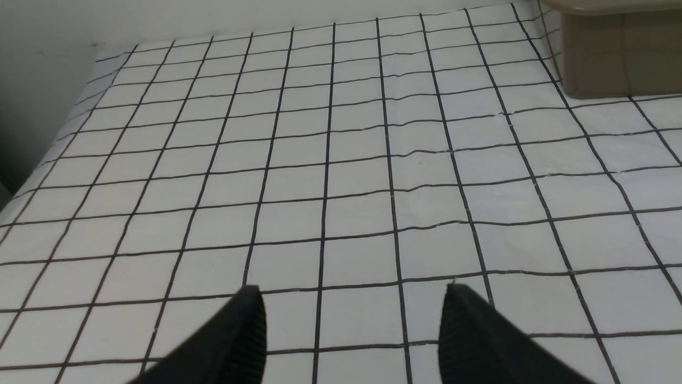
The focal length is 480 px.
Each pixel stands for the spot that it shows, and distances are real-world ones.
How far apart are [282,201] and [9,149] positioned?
1.877ft

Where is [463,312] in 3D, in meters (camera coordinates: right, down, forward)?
(0.025, 0.025, 0.099)

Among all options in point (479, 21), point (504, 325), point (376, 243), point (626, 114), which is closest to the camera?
point (504, 325)

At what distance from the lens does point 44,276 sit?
32.5cm

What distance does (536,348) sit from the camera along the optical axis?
0.086 m

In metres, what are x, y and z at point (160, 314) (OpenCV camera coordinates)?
(-0.108, 0.074, 0.290)

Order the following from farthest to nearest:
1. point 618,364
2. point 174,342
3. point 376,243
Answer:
point 376,243 > point 174,342 > point 618,364

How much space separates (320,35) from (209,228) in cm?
29.2

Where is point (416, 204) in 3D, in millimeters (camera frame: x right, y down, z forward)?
(51, 9, 328)

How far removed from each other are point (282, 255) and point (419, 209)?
0.096m

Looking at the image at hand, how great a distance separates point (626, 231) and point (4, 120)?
2.466 ft

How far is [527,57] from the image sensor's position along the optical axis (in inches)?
17.59

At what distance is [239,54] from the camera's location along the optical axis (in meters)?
0.531

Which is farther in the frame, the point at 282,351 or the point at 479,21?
the point at 479,21

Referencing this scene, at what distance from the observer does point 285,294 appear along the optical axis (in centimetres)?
28.9

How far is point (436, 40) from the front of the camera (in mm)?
493

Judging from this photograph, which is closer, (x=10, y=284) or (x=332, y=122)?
(x=10, y=284)

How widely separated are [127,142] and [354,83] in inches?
8.32

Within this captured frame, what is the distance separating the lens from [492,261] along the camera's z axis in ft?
0.934

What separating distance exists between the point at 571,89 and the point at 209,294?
1.028ft

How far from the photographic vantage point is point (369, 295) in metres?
0.279

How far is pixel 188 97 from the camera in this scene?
476mm
